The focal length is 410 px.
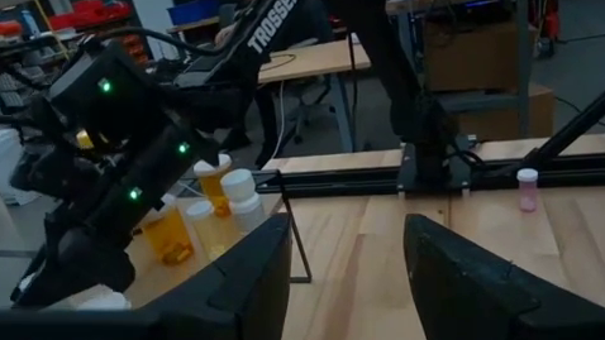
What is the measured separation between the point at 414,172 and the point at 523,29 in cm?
200.4

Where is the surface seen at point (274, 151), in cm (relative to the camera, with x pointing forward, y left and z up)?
(312.3, 21.2, 14.5)

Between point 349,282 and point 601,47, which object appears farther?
point 601,47

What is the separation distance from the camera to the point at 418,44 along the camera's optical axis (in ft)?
8.391

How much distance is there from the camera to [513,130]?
8.243 feet

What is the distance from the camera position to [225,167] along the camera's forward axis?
1.637 feet

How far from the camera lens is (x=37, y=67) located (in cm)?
367.9

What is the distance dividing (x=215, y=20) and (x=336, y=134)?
8.761ft

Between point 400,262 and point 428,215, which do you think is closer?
point 400,262

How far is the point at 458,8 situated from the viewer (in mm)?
2491

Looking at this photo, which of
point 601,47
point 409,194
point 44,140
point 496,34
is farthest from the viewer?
point 601,47

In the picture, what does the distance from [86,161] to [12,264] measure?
2.975 meters

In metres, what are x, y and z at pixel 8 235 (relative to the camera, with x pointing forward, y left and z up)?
(3.126, 2.197, -0.492)

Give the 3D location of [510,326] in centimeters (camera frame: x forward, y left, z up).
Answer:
(5.9, -3.1, -2.3)

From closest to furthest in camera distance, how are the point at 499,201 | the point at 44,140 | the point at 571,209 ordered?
the point at 44,140 < the point at 571,209 < the point at 499,201

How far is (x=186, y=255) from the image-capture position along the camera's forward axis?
1.476 ft

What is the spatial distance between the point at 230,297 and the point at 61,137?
0.339 m

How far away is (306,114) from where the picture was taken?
11.709 ft

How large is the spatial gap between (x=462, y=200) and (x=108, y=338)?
2.330 feet

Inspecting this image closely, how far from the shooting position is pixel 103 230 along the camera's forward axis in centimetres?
35.7

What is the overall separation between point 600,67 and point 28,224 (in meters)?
4.875

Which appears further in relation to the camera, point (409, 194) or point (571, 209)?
point (409, 194)

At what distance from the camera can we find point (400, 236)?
2.083 ft
